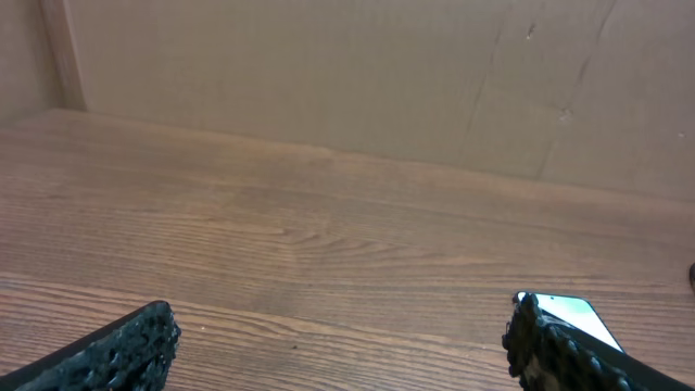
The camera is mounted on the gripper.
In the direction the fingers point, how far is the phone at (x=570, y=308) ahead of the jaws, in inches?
7.3 inches
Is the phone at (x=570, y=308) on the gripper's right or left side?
right
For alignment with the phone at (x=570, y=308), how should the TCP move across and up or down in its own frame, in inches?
8.5 inches to the right; 6.9 inches down
